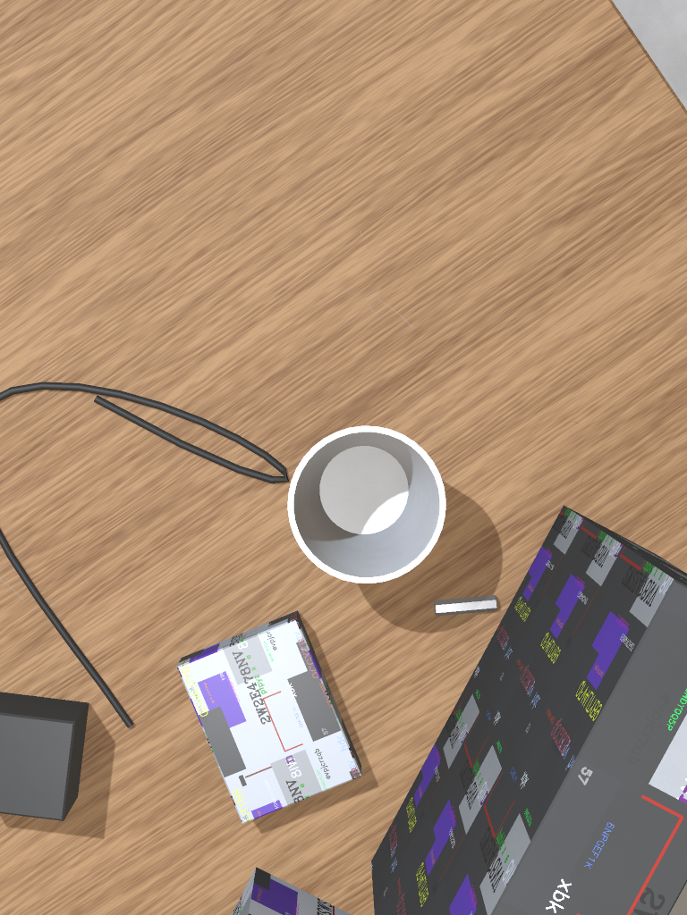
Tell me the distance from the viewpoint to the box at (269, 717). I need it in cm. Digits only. 93.6
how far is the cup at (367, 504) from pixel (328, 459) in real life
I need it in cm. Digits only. 3.5
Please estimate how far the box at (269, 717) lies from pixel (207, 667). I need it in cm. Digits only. 4.2
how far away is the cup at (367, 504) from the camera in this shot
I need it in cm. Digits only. 95.5
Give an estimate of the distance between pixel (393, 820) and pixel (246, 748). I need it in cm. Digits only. 9.5
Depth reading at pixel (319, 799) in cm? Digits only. 96.8
